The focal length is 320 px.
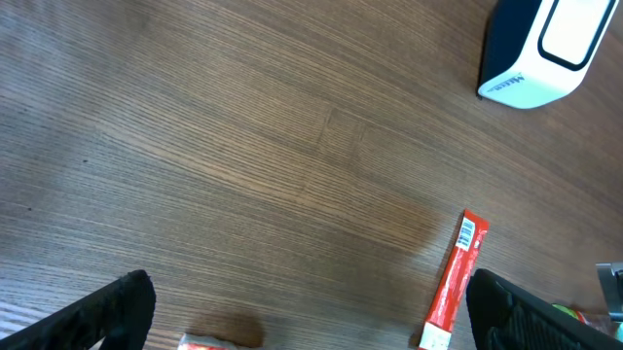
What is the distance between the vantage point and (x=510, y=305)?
75 mm

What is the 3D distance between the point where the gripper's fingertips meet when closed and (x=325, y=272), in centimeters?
19.7

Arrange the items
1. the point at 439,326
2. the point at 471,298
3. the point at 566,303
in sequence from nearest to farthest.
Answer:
the point at 471,298 → the point at 439,326 → the point at 566,303

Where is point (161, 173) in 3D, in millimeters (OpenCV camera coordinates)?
(-116, -2, 241)

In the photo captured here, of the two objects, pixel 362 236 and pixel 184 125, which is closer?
pixel 184 125

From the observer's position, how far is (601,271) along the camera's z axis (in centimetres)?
22.9

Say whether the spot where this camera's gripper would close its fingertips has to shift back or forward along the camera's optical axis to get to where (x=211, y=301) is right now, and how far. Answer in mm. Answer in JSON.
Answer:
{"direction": "forward", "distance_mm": 155}

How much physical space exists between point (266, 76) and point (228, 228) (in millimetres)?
133

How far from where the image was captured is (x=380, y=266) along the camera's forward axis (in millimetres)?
304

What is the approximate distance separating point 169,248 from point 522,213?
381 mm

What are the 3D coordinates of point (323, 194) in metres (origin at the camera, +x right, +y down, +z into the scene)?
(0.010, 0.017, 0.286)

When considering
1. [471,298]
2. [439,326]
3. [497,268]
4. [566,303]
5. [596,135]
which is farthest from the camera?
[596,135]

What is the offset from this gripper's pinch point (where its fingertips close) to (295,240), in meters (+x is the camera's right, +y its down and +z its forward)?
(-0.014, 0.023, 0.180)

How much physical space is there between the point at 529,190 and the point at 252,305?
0.343 meters

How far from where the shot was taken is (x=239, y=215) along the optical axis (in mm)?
260

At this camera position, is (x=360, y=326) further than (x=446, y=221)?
No

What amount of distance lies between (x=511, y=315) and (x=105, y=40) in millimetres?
287

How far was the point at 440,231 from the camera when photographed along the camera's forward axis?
330 mm

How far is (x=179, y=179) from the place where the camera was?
9.66 inches

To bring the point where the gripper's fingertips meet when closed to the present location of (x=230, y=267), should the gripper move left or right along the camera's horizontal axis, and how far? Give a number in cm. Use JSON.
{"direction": "left", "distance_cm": 6.6}

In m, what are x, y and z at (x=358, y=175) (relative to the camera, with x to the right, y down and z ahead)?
(0.043, 0.000, 0.299)

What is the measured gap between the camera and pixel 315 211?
28.3 cm

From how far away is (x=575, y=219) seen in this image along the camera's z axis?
40.5cm

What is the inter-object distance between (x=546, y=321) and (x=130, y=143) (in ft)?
0.842

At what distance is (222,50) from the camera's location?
0.260 metres

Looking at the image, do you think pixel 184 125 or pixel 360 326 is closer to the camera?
pixel 184 125

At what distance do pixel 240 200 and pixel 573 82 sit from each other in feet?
1.136
